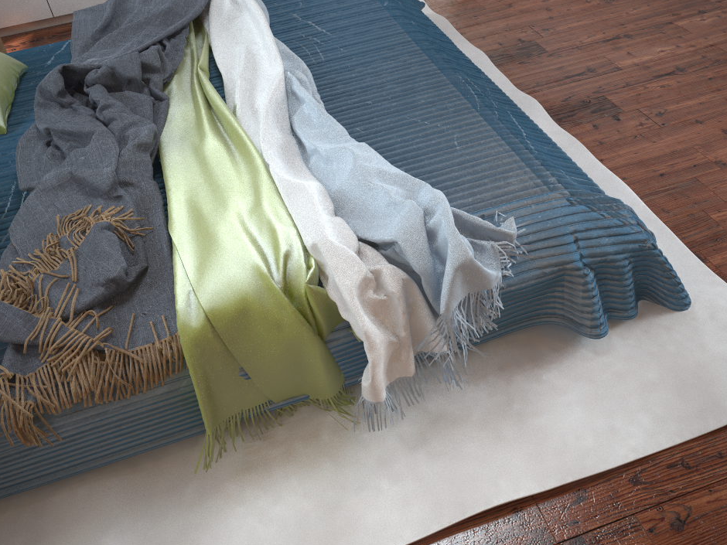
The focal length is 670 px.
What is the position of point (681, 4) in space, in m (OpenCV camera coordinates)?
(1.44, -1.20, 2.88)

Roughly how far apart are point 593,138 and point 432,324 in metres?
1.15

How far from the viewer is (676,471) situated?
142 cm

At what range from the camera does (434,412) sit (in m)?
1.55

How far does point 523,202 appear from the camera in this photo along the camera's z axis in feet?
5.21

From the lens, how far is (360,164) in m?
1.60

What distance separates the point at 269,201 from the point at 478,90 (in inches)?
33.0

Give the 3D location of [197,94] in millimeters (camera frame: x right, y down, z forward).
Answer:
(-504, -534, 1986)

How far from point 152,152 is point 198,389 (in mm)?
719

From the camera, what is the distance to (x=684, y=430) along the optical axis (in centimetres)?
147

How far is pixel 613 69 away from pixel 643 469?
166 cm

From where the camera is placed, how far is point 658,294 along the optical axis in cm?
167

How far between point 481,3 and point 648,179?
1.51m

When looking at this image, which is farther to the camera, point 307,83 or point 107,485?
point 307,83

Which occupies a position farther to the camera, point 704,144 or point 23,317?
point 704,144

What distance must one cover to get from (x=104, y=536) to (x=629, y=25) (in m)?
2.66

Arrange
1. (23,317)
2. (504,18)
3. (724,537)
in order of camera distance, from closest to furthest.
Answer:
(724,537), (23,317), (504,18)

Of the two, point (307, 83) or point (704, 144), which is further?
point (704, 144)

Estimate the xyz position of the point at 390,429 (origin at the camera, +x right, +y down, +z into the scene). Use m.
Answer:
(0.06, 0.33, 1.54)

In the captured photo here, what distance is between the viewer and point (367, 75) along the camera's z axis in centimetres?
212

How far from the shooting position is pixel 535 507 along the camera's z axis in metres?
1.41

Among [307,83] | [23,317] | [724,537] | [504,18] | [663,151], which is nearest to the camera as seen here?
[724,537]

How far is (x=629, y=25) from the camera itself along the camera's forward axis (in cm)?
279
